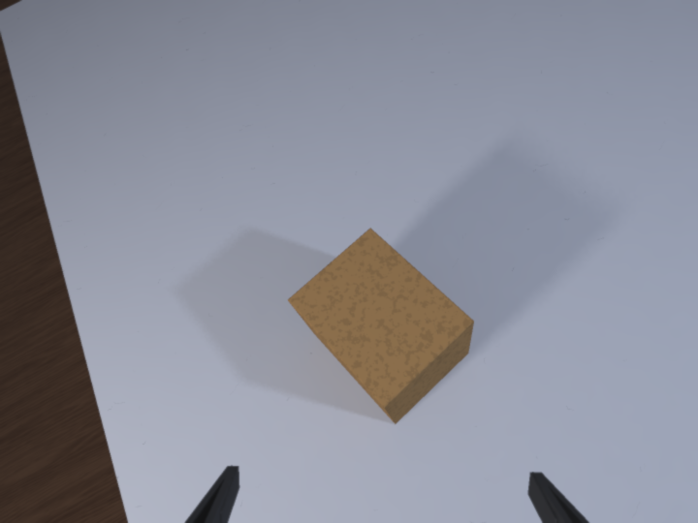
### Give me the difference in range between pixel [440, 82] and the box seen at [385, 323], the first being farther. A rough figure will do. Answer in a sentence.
The gap is 6 inches.

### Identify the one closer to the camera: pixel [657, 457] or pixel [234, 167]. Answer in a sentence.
That would be pixel [657, 457].

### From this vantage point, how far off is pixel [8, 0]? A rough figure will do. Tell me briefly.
Somewhere near 77 inches.

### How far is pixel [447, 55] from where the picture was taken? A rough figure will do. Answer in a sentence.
It's roughly 18 inches from the lens.

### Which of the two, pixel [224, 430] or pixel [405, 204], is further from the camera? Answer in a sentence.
It's pixel [405, 204].

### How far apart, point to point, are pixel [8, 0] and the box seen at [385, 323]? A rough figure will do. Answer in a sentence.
My estimate is 95 inches.

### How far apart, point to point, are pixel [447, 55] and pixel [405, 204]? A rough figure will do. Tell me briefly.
Straight line: 6 inches.

